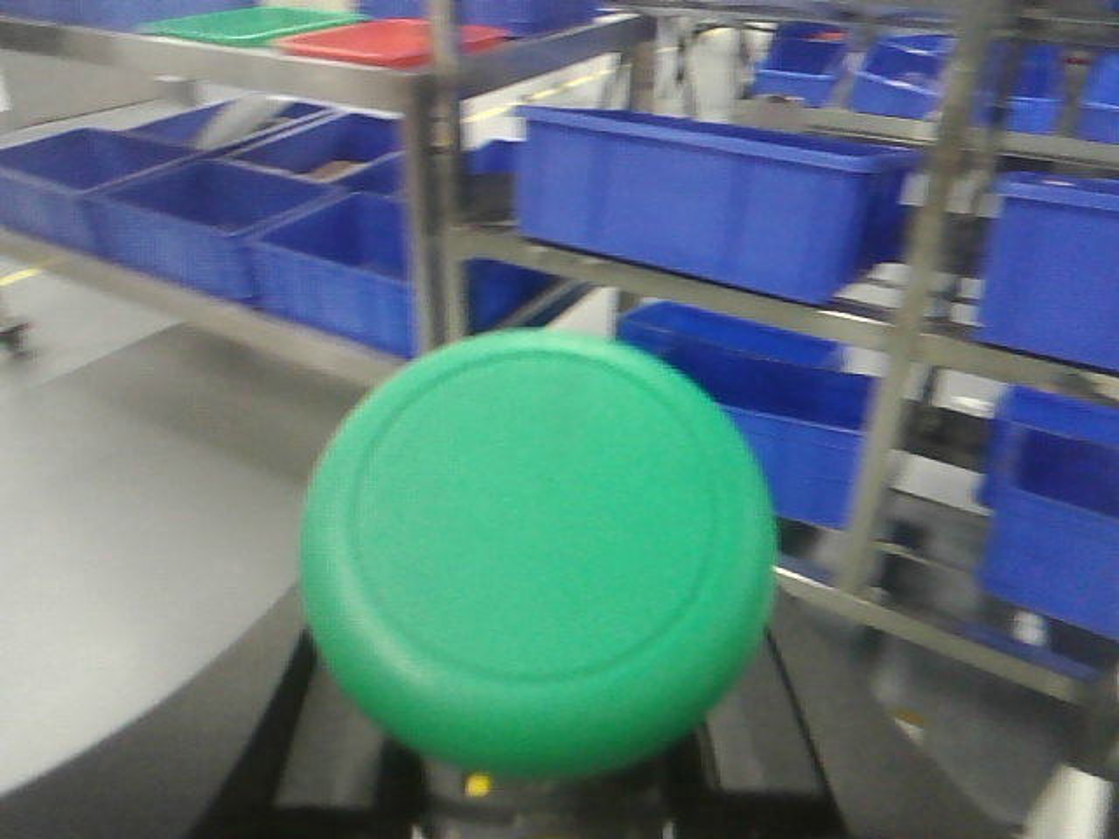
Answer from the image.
**Question:** Based on this photo, what's the distance between the long blue crate at (778, 214) and the green button at (537, 525)? Give it in cm. Answer in JSON.
**Answer:** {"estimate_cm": 97.6}

**Question:** is the green button at (537, 525) thinner than 2.7 centimeters across
Answer in JSON.
**Answer:** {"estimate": false}

**Question:** Find the distance between the green button at (537, 525) and the camera. Give it in cm. Answer in JSON.
**Answer:** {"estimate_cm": 7.4}

**Question:** How far from the camera would you say the long blue crate at (778, 214) is? Give it in cm. Answer in JSON.
**Answer:** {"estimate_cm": 98.7}

